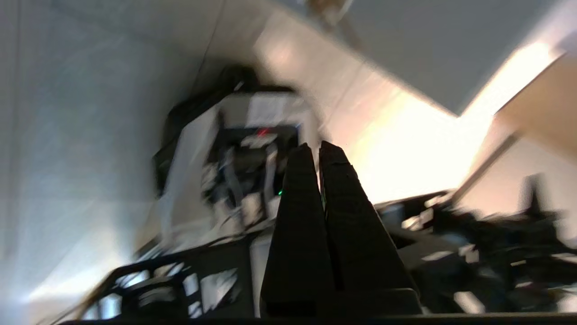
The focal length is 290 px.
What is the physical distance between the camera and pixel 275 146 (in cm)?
94.5

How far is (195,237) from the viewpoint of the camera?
3.406 feet

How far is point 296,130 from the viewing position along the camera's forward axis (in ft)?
3.025

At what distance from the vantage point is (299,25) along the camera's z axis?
3.078 ft

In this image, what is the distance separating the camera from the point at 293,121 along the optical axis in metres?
0.870

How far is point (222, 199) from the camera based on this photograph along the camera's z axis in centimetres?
100.0

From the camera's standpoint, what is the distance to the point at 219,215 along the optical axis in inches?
40.97
